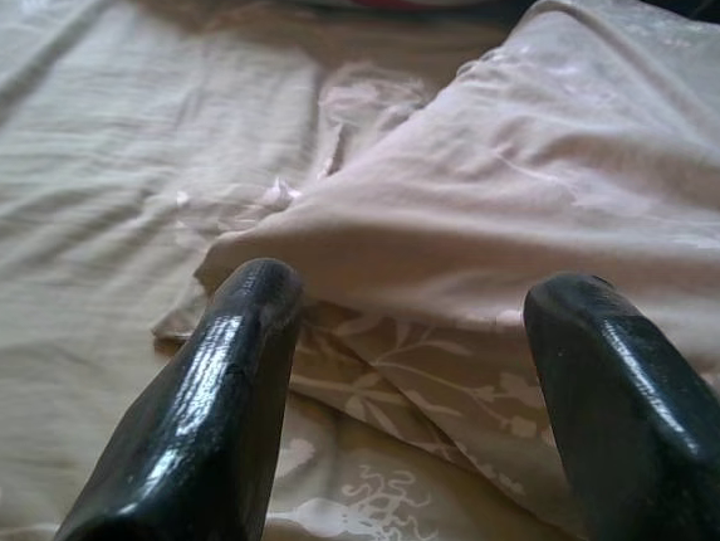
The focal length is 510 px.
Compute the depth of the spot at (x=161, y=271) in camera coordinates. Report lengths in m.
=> 0.366 metres.
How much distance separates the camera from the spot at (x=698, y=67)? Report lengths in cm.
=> 46.0 centimetres.
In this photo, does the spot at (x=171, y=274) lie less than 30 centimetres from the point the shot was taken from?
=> No.
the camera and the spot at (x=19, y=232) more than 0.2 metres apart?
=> Yes.
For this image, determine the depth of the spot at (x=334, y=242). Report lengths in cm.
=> 28.9 centimetres.
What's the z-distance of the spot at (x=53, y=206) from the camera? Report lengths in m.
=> 0.390 metres.
